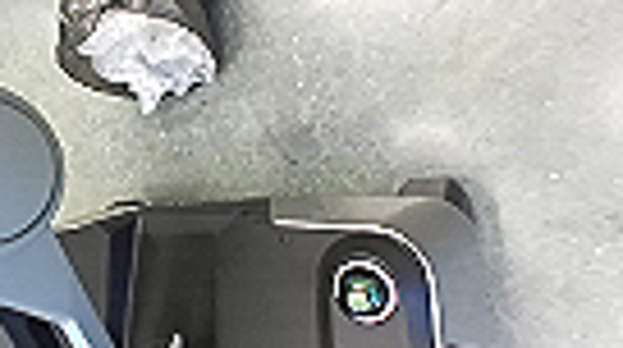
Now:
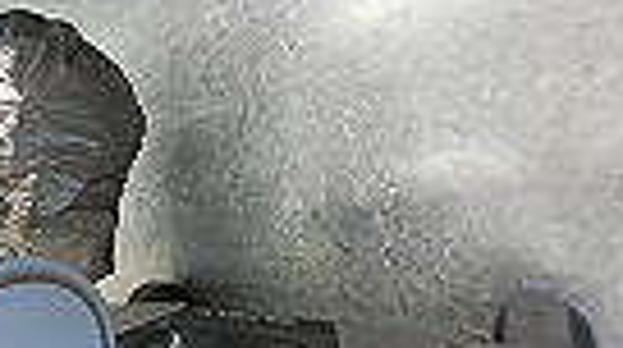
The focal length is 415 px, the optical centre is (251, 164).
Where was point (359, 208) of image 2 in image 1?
[303, 124]
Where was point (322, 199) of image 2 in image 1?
[274, 118]
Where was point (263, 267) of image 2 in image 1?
[223, 184]
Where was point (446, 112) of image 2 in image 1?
[373, 36]
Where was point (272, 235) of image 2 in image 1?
[232, 154]
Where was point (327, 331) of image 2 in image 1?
[263, 204]
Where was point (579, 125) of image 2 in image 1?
[471, 42]
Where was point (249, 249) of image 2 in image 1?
[211, 168]
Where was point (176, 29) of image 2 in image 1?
out of view
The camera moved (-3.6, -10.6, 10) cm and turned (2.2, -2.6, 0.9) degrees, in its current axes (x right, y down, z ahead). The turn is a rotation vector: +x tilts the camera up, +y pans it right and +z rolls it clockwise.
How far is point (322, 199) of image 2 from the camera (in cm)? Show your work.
Same point in image 1: (274, 118)
Lens distortion: small
With the camera's turn undone = (274, 118) rotated by (-2.2, 2.6, -0.9) degrees = (292, 133)
Shift in y = 133 - 199 = -66 px
Pixels from centre = 133 - 164 = -31 px
Depth = (focal length × move down - pixels from centre × move ahead) / shift = (415 × (-10.6) - (-31) × 10) / (-66) = (-4399 - (-310)) / (-66) = -4089 / (-66) = 62.0 cm
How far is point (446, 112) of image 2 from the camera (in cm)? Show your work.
Same point in image 1: (373, 36)
Lens distortion: small
With the camera's turn undone = (373, 36) rotated by (-2.2, 2.6, -0.9) degrees = (390, 50)
Shift in y = 50 - 112 = -62 px
Pixels from centre = 50 - 164 = -114 px
Depth = (focal length × move down - pixels from centre × move ahead) / shift = (415 × (-10.6) - (-114) × 10) / (-62) = (-4399 - (-1140)) / (-62) = -3259 / (-62) = 52.6 cm
